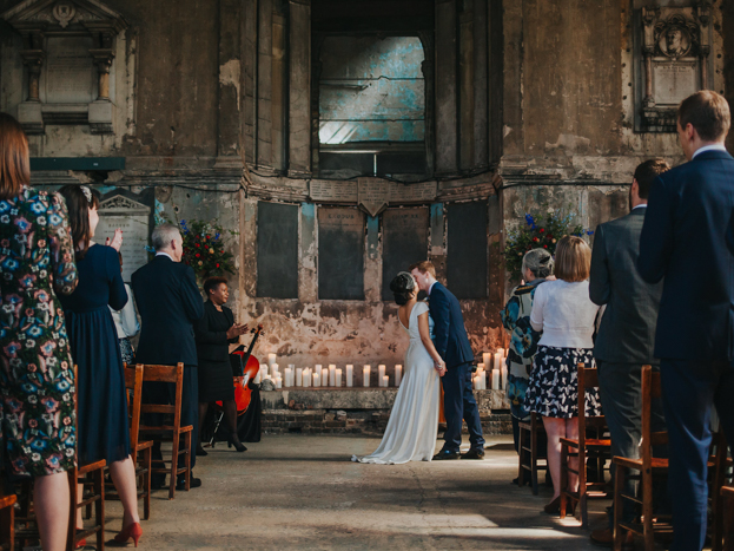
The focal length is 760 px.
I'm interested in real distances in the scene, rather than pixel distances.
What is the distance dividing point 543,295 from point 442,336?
2.10 m

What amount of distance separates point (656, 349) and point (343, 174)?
11771 mm

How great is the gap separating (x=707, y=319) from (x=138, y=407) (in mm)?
2647

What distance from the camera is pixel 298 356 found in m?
10.3

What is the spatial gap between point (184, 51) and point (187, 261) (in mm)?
2696

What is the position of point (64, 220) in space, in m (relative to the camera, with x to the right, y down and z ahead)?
(-1.03, -0.19, 2.61)

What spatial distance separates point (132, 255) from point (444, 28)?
17.5ft

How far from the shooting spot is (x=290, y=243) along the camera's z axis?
10413 millimetres

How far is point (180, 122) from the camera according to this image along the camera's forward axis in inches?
371

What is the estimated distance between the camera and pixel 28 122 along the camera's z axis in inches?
366

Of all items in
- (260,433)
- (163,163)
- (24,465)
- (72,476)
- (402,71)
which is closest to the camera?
(24,465)

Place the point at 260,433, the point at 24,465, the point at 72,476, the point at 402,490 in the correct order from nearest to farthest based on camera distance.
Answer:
the point at 24,465
the point at 72,476
the point at 402,490
the point at 260,433

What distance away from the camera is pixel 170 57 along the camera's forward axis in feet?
31.1

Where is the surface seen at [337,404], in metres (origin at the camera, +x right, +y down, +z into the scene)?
(-0.32, 1.41, 8.37)

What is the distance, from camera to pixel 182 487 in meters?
5.01

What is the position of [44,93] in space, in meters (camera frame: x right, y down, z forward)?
(-3.96, -2.22, 9.37)

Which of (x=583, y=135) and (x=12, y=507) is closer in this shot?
(x=12, y=507)

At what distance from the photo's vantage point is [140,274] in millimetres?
4887

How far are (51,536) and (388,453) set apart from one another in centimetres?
383

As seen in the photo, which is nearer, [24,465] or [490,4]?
[24,465]

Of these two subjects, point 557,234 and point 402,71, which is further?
point 402,71

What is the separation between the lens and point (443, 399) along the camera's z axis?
6773mm

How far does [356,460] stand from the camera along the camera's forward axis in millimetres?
6119
